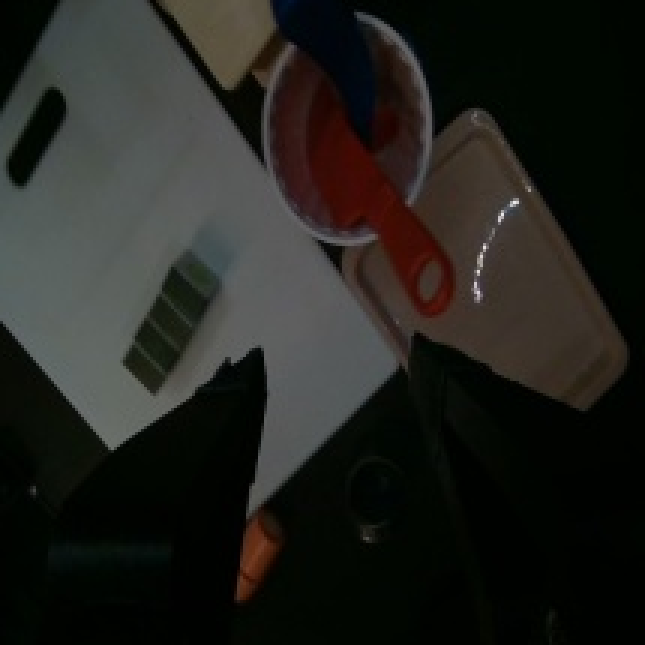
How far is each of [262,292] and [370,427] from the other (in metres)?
0.13

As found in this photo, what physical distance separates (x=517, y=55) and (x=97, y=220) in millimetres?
357

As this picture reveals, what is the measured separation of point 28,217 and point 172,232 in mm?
139

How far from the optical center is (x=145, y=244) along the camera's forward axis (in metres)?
0.41

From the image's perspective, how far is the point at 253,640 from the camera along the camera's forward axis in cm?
53.2

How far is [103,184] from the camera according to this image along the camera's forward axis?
401 millimetres

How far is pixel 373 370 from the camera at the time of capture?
1.386 feet

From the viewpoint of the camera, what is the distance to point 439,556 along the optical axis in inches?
18.09

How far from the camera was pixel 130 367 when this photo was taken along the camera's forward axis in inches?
17.13

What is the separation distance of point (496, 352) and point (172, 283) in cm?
28.5

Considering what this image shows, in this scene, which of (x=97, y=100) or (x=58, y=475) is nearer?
(x=97, y=100)

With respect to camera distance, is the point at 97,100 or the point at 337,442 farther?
the point at 337,442

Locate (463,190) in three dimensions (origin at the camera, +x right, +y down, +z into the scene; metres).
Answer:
(0.110, -0.077, 0.365)

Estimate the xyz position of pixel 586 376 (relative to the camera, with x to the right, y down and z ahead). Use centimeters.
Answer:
(22.3, 3.4, 39.7)

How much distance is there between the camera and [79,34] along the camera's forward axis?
36.2cm

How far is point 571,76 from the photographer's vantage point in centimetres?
33.1

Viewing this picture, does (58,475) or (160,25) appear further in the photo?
(58,475)
